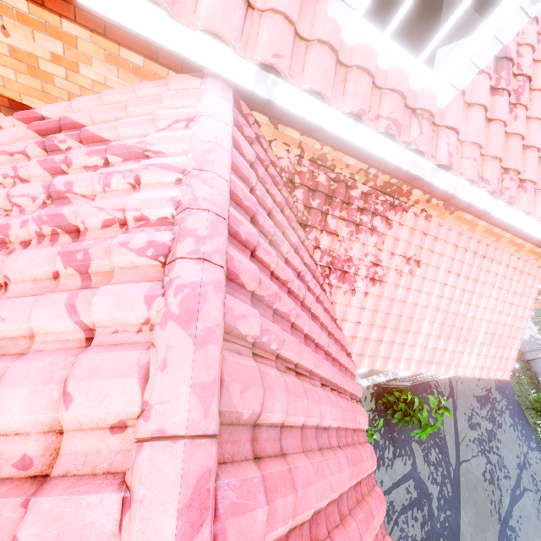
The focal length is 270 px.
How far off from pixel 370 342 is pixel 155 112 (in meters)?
4.94

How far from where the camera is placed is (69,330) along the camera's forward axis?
1.51 m

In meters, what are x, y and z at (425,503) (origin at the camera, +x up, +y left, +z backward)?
(-6.90, -4.60, -8.02)

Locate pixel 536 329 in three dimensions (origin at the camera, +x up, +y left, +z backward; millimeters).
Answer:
(-3224, -14589, -14844)

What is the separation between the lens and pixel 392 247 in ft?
16.3

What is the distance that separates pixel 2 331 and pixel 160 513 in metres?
1.37

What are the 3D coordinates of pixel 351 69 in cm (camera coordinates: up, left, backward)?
(212, -85, -286)

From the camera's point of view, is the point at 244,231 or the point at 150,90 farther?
the point at 150,90

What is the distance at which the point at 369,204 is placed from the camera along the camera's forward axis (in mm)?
4621

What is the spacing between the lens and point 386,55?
117 inches

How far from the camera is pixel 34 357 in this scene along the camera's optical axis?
141 centimetres

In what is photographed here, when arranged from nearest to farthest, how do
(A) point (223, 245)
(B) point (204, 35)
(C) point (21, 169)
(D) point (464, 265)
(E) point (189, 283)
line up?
(E) point (189, 283) → (A) point (223, 245) → (B) point (204, 35) → (C) point (21, 169) → (D) point (464, 265)

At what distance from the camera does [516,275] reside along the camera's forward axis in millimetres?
6645

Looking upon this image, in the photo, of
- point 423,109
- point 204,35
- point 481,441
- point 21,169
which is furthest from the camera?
point 481,441

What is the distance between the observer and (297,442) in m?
2.06

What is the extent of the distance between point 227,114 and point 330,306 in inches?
122

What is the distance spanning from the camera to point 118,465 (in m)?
1.14

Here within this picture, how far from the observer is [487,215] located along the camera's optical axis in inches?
209

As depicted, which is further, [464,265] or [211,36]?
[464,265]

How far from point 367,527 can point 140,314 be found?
3.28m

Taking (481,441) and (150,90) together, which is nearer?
(150,90)

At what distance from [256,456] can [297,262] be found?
213cm

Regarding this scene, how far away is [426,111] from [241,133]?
226cm
